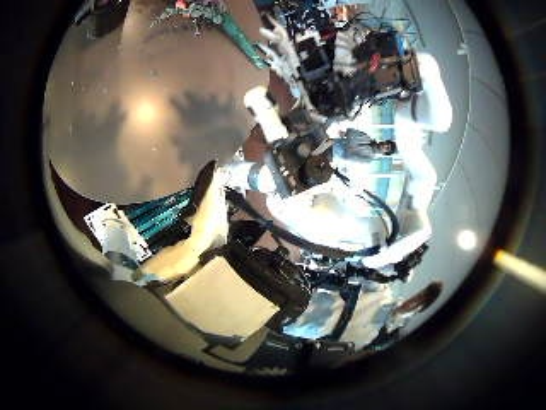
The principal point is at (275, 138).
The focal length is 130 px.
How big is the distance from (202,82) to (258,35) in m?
0.398

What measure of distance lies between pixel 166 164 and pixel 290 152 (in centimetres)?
27.1

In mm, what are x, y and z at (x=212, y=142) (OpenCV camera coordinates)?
(-172, 10, 333)

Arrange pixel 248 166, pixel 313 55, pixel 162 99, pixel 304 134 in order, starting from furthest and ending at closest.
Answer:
pixel 248 166 > pixel 162 99 > pixel 304 134 > pixel 313 55

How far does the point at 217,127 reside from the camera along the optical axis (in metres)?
0.347

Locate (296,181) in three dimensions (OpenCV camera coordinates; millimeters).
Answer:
(23, 48, 138)

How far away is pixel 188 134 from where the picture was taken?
27.4 cm

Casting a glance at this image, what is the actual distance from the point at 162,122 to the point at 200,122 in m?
0.096

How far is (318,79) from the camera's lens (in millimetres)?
120

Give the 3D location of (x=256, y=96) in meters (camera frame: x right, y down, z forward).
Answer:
(-0.018, -0.042, 0.125)

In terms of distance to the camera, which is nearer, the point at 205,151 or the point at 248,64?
the point at 205,151

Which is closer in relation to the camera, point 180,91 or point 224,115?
point 180,91

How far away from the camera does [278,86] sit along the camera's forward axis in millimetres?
2233

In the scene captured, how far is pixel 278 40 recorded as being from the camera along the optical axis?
12.7 cm

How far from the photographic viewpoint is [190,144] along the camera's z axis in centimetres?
27.8

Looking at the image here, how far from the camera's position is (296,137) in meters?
0.148

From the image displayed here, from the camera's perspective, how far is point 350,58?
92mm

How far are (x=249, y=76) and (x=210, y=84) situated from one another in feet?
0.601

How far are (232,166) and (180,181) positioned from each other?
19.9 centimetres

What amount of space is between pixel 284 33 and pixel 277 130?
105mm

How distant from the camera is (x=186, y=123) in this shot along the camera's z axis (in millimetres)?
270

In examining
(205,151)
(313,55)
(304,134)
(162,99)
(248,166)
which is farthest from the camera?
(248,166)

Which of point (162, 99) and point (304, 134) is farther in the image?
point (162, 99)
